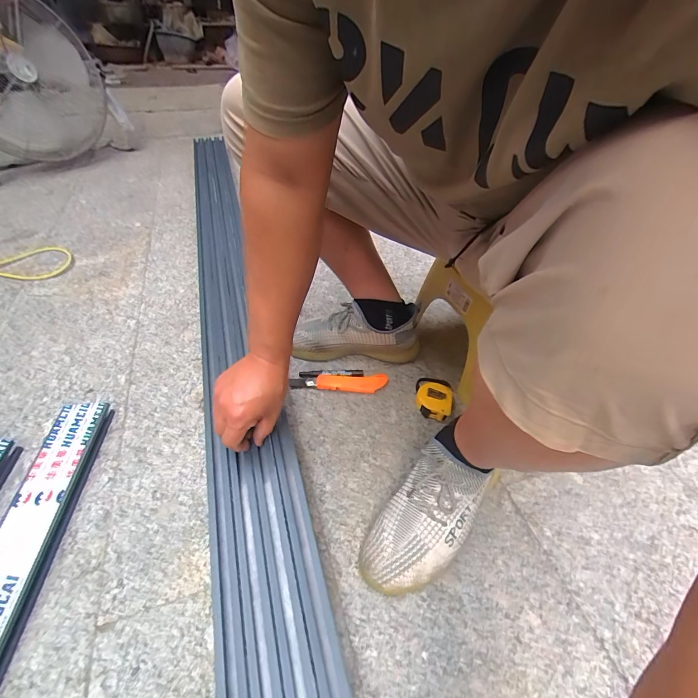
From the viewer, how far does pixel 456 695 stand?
0.41 meters

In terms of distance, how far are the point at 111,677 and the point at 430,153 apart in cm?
65.8

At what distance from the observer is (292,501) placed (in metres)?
0.51

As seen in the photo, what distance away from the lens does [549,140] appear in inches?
7.03

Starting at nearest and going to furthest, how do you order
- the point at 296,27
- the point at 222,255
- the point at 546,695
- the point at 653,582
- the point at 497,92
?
the point at 497,92 < the point at 296,27 < the point at 546,695 < the point at 653,582 < the point at 222,255

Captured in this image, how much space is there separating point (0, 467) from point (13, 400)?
171 mm

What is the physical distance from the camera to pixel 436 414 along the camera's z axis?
2.136ft

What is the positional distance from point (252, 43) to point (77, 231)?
1176 millimetres

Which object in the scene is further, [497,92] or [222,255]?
[222,255]

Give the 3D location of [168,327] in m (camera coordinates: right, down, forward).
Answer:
(-0.421, -0.051, 0.825)

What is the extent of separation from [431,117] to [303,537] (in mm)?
485

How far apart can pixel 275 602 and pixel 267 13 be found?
57.8 centimetres

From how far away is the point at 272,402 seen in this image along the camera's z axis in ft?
1.65

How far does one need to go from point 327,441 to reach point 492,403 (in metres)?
0.32

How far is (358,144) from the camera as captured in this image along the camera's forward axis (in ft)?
1.65

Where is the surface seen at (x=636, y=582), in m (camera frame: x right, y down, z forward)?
(0.397, 0.323, 0.489)

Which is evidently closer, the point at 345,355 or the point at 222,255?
the point at 345,355

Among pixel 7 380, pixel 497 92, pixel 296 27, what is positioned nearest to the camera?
pixel 497 92

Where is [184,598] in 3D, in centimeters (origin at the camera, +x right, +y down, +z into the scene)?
(-21.6, 32.8, 46.6)

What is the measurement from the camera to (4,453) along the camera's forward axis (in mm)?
578

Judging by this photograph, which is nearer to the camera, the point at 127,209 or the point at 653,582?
the point at 653,582

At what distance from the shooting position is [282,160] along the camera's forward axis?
0.37m

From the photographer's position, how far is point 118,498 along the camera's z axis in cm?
55.3
